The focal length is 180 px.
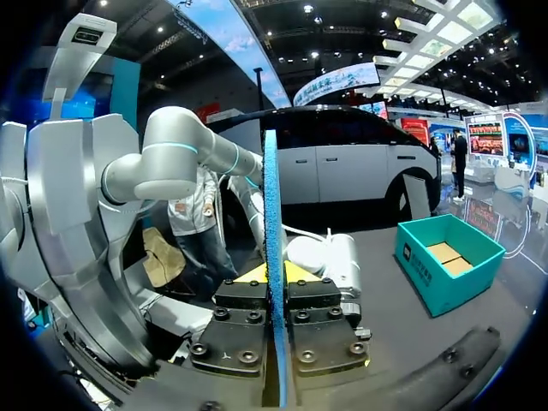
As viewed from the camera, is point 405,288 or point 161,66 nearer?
point 405,288

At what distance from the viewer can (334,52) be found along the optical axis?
344.1cm

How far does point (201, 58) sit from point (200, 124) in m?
4.829

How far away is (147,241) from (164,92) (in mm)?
4696

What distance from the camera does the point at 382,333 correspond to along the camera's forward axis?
0.293 meters

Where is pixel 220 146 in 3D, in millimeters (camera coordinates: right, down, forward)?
(-145, -128, 431)

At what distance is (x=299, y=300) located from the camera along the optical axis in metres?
0.075

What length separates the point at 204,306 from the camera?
1379 millimetres

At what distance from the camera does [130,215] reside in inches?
16.28

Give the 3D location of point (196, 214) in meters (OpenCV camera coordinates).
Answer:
(-0.606, 0.127, 1.258)

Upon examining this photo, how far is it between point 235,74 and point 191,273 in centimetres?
477.8

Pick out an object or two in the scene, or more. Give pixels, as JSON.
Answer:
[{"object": "insole", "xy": [272, 206]}]

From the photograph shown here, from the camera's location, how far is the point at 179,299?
1431mm

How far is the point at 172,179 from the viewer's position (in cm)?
29.2

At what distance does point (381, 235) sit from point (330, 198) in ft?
5.769

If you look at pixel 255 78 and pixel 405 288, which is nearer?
pixel 405 288

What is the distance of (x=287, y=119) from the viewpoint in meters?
2.484

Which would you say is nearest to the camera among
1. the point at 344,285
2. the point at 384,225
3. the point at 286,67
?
the point at 344,285
